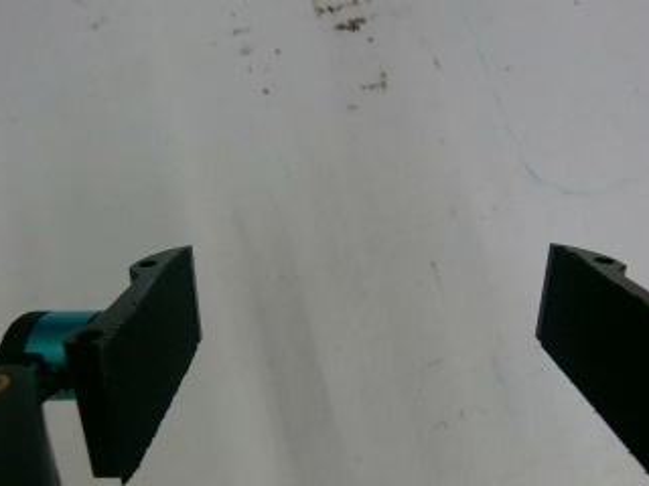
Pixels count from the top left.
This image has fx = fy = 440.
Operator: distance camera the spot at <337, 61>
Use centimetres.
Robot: 21.5 cm
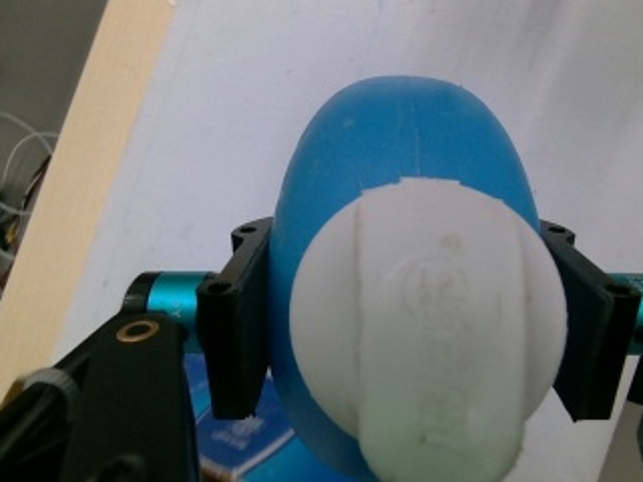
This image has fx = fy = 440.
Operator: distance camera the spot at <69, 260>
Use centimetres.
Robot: 46.0 cm
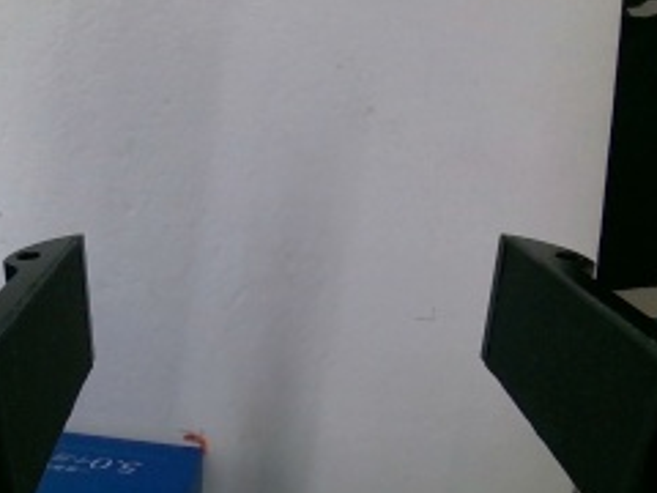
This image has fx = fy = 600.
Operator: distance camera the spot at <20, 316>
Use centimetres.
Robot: 7.5 cm
